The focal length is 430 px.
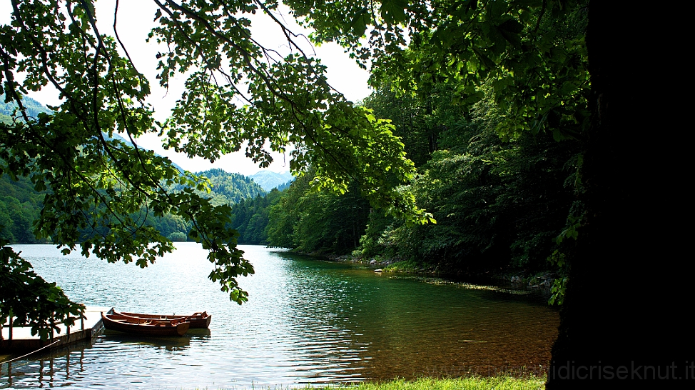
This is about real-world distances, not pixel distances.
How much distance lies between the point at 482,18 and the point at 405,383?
687cm

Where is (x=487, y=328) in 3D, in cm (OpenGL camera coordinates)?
(452, -432, -1384)

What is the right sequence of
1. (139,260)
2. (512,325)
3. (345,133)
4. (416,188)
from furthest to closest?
(416,188) > (512,325) > (345,133) > (139,260)

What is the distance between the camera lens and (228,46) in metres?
5.21

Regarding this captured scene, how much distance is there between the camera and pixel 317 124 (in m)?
5.13

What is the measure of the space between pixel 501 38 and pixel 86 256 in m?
4.08

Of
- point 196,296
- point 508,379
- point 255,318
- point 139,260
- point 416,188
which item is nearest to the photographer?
point 139,260

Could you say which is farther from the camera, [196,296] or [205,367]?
[196,296]

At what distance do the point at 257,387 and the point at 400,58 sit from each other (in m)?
7.43

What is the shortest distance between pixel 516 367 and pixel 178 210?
9.12m

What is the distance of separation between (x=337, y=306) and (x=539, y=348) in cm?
941

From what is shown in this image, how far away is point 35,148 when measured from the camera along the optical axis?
3.80m

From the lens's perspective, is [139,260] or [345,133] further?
[345,133]

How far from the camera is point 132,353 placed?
488 inches

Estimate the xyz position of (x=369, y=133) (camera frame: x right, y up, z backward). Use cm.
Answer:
(27, 75, -524)

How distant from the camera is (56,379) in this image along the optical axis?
993 cm

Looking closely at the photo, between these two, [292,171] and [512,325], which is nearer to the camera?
[292,171]

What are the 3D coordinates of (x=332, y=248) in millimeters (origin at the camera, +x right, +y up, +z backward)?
(-2153, -7564, -60102)

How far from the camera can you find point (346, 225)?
5731 cm

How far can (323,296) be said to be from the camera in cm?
2214

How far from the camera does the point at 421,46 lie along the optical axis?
16.5 ft

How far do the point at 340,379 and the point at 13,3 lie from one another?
28.2 ft

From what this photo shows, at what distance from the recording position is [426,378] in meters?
8.77
